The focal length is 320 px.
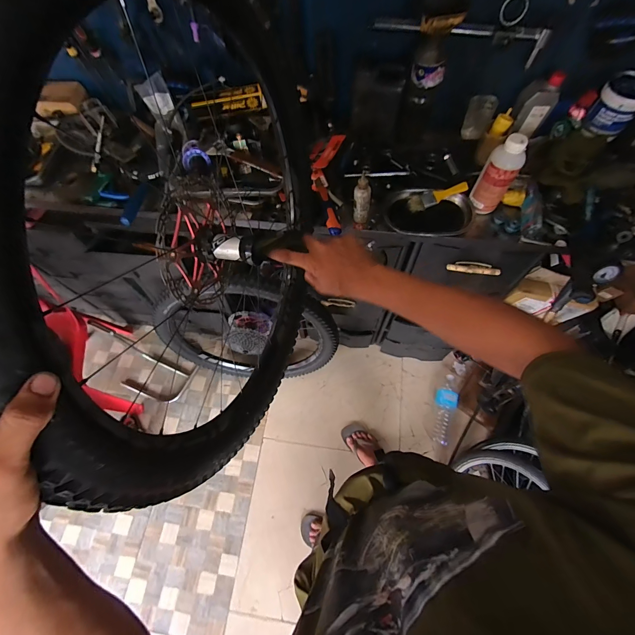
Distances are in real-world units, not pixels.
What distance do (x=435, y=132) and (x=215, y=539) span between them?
1630mm

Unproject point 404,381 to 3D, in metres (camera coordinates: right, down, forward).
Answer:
(0.410, 0.301, 1.485)

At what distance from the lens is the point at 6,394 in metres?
0.20

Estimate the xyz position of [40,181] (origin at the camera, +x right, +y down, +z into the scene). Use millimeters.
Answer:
(-784, -384, 893)

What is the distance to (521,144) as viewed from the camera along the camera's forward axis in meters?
0.66

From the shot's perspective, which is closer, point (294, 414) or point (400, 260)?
point (400, 260)

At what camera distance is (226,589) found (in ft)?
3.87

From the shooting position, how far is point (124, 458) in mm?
305

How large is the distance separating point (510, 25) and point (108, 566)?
82.04 inches

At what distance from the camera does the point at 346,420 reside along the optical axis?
144.5 centimetres

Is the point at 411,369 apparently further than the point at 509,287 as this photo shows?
Yes

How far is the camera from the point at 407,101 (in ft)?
2.72

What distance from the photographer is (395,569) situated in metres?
0.28

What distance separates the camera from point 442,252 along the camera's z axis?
85.1 centimetres

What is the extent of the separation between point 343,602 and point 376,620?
51 mm

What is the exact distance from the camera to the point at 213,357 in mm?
1440

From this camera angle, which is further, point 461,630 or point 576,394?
point 576,394

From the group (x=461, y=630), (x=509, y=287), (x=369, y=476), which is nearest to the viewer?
(x=461, y=630)

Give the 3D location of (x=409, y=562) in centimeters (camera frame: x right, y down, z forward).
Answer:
(7.7, 20.4, 26.2)

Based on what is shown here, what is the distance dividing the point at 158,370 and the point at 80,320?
429mm

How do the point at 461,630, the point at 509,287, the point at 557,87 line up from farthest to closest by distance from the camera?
1. the point at 509,287
2. the point at 557,87
3. the point at 461,630

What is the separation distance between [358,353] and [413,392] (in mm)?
305

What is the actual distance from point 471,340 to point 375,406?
3.662 feet
